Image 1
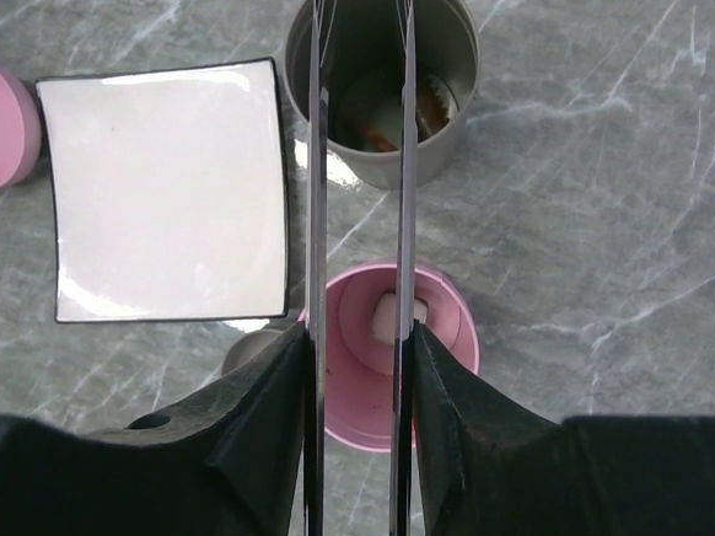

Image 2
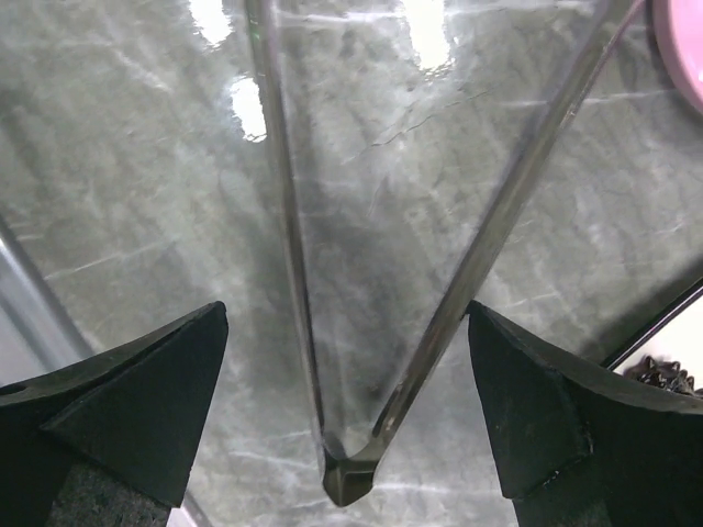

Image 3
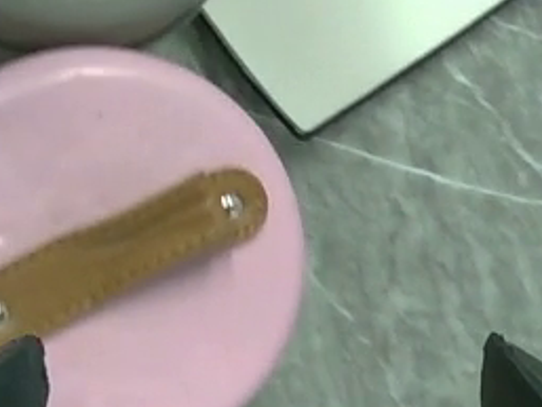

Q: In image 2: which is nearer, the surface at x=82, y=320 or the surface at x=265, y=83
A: Should be the surface at x=265, y=83.
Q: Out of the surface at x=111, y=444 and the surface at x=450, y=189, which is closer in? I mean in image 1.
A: Pretty sure it's the surface at x=111, y=444.
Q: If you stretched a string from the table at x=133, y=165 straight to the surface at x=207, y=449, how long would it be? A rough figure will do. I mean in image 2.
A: Roughly 13 centimetres.
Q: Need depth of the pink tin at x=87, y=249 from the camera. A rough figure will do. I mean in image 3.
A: The pink tin at x=87, y=249 sits about 20 centimetres away.
